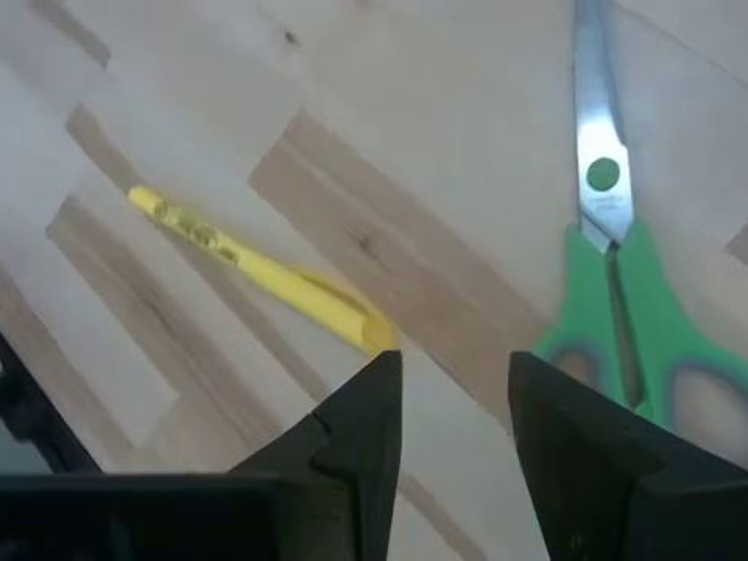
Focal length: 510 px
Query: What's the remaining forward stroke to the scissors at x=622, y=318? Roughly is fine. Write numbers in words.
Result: five centimetres
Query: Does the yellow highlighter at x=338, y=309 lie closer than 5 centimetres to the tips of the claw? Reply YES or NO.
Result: NO
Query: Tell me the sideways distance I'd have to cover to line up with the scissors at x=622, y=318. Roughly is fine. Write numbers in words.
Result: six centimetres to the right
